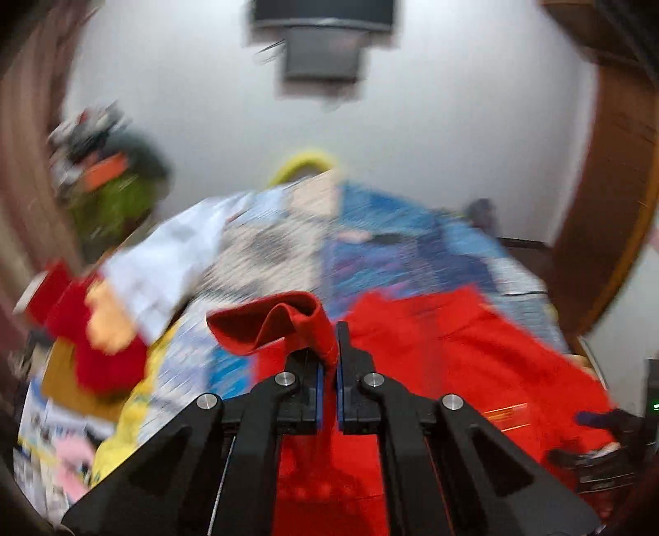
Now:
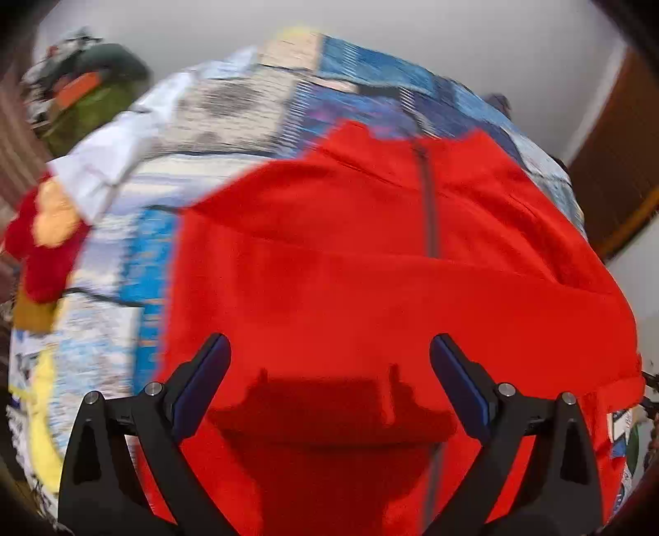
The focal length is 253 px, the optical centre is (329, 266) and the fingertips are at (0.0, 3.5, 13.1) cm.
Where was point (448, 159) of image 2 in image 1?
[442, 315]
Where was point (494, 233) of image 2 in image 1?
[475, 362]
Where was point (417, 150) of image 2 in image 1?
[419, 309]
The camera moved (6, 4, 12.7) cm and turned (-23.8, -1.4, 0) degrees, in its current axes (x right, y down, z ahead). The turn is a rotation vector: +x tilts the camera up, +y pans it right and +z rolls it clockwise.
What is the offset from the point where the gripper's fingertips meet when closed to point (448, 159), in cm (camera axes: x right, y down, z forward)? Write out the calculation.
In image 1: (442, 315)
Lens distortion: too large to triangulate
Depth ≈ 22.9 cm
Right of the camera ≈ 12.6 cm
Down from the camera ≈ -11.2 cm
Offset = (right, down, depth) - fingertips = (12.6, -11.2, 22.9) - (0.0, 3.5, 13.1) = (12.6, -14.7, 9.8) cm
Between the fingers? no
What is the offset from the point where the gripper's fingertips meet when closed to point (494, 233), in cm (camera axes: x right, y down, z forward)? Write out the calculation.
In image 1: (475, 362)
Lens distortion: too large to triangulate
Depth ≈ 20.9 cm
Right of the camera ≈ 16.3 cm
Down from the camera ≈ -3.2 cm
Offset = (right, down, depth) - fingertips = (16.3, -3.2, 20.9) - (0.0, 3.5, 13.1) = (16.3, -6.7, 7.8) cm
Between the fingers? no
